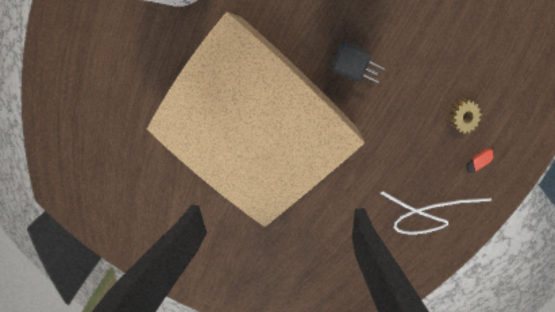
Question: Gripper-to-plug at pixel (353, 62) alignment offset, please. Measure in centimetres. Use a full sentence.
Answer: In the plane at right angles to the fingers, the tool must move to align with the plug at pixel (353, 62) by 5.4 cm to the right and 8.7 cm up.

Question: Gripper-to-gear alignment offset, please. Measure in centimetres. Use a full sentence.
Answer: In the plane at right angles to the fingers, the tool must move to align with the gear by 19.6 cm to the right and 4.0 cm up.

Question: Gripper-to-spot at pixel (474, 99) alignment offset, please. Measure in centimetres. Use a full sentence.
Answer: In the plane at right angles to the fingers, the tool must move to align with the spot at pixel (474, 99) by 20.3 cm to the right and 5.9 cm up.

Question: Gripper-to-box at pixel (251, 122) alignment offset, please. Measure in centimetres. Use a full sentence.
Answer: In the plane at right angles to the fingers, the tool must move to align with the box by 2.8 cm to the left and 3.9 cm up.

